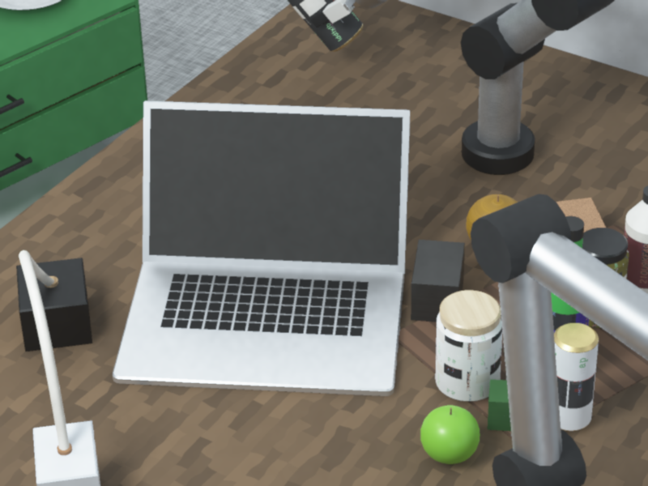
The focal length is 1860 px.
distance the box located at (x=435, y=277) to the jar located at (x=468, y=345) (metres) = 0.18
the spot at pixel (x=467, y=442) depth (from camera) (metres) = 2.19
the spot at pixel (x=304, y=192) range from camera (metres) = 2.50
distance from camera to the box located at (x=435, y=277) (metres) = 2.41
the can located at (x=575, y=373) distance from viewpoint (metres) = 2.21
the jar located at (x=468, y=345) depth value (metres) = 2.25
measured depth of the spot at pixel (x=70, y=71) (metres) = 3.40
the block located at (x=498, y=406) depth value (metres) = 2.25
